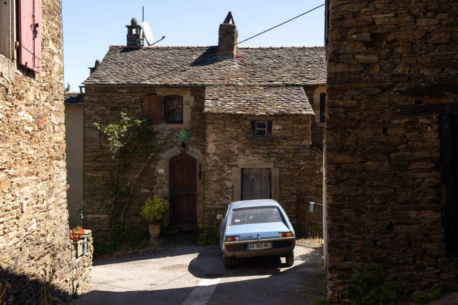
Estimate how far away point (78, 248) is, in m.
8.09
